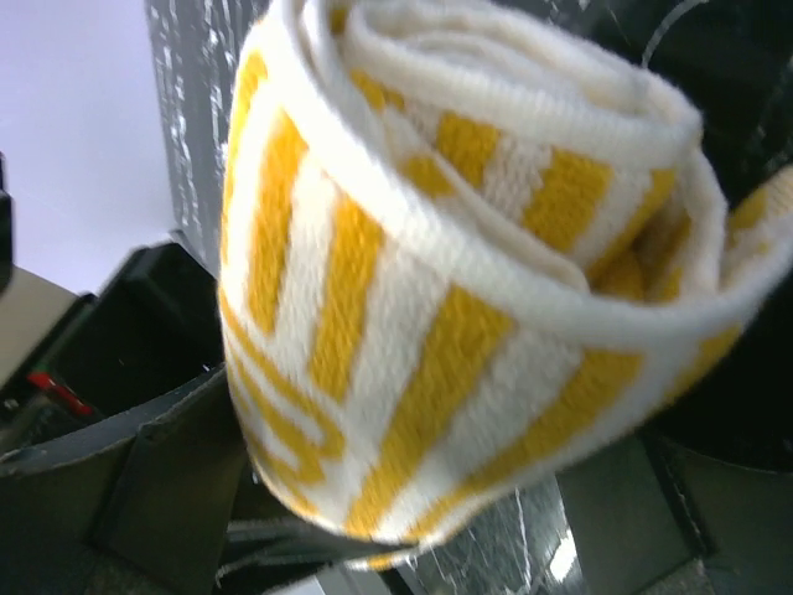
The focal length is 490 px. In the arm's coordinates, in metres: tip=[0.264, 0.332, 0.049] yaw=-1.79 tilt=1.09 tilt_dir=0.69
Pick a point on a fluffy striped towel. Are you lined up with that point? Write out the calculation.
Fluffy striped towel: at (486, 259)
Spot straight below the gripper: (489, 339)
Offset right in the picture ≈ 0.075 m
Offset up in the picture ≈ 0.050 m
Picture right, in the arm's axes = (cos(yaw), sin(yaw)) = (cos(-1.79), sin(-1.79)) = (-0.217, -0.976)
Picture up, in the arm's axes = (-sin(yaw), cos(yaw)) = (0.976, -0.217)
Move = offset right × picture right + offset up × picture up = 0.075 × (-0.217, -0.976) + 0.050 × (0.976, -0.217) = (0.033, -0.084) m
Target = tip + move = (0.264, 0.332) + (0.033, -0.084) = (0.297, 0.248) m
Length of the move = √(0.033² + (-0.084)²) = 0.090 m
Lined up (within 0.02 m)? 0.090 ≥ 0.02, so no
